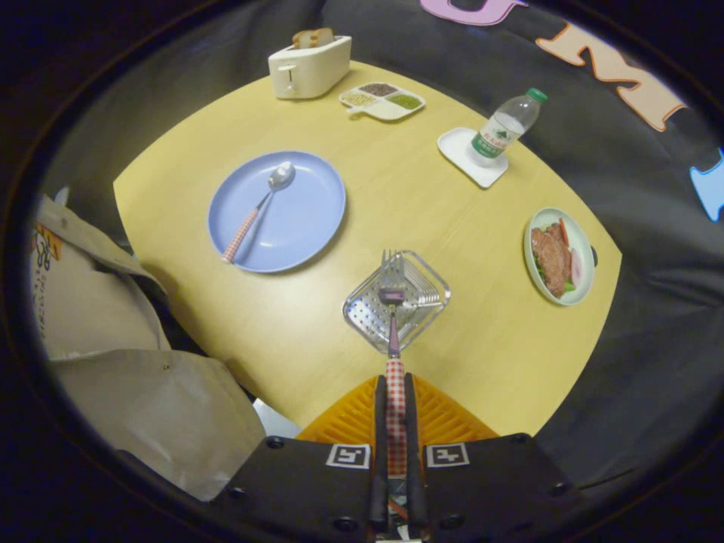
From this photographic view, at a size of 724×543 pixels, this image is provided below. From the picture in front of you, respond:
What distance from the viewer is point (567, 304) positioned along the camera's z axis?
314 millimetres

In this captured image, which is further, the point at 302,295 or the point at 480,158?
the point at 480,158

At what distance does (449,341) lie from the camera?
1.066ft

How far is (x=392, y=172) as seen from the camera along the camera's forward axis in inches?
14.90

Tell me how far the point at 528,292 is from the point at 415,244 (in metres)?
0.217

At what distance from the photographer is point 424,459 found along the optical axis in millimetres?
55

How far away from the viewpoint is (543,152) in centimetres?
42.8

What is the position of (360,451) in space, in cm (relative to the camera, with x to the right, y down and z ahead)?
(-0.4, 6.8, 6.2)

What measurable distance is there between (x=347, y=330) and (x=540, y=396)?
37.4 centimetres

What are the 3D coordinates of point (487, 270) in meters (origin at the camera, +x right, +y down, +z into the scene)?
(0.195, -0.003, 0.351)

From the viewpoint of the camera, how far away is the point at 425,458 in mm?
56

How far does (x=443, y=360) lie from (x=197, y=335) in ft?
1.234

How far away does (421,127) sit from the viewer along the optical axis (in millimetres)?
406

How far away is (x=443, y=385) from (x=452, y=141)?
500 millimetres

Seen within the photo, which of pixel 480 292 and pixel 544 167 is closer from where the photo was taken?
pixel 480 292

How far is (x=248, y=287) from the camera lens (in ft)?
1.084
